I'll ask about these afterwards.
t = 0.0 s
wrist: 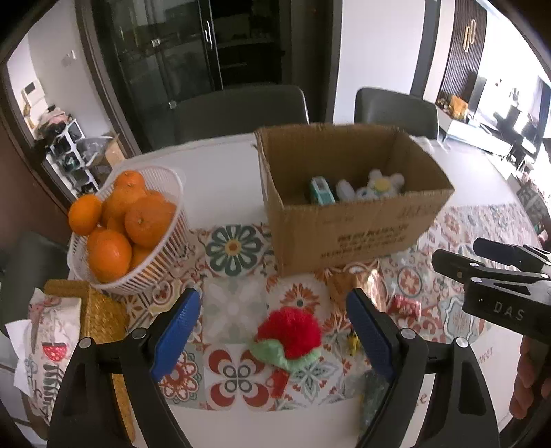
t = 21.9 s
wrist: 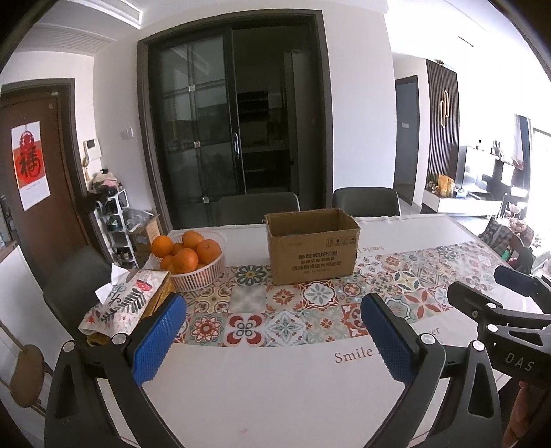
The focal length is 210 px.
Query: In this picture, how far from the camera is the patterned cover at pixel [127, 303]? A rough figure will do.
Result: 33 cm.
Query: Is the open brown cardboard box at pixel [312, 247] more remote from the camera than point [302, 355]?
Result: Yes.
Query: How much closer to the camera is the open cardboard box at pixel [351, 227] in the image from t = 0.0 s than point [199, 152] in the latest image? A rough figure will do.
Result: 142 cm.
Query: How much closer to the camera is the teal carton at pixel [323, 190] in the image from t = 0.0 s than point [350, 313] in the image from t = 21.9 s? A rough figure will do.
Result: 14 cm.
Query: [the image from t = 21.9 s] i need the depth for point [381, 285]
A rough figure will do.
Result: 53 cm.
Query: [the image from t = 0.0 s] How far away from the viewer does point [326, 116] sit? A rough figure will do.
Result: 128 cm.
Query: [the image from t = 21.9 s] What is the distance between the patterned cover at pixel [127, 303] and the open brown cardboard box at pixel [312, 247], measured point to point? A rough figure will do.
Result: 44 cm.
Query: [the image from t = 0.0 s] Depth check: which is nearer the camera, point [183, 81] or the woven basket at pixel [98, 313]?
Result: The woven basket at pixel [98, 313].
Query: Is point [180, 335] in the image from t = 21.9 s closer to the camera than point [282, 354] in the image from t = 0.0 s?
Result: No.
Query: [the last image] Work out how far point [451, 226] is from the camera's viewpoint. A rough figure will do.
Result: 79 cm.
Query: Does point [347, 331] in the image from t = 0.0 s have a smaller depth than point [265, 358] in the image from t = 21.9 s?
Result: Yes.
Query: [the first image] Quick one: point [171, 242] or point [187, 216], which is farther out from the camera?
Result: Point [187, 216].
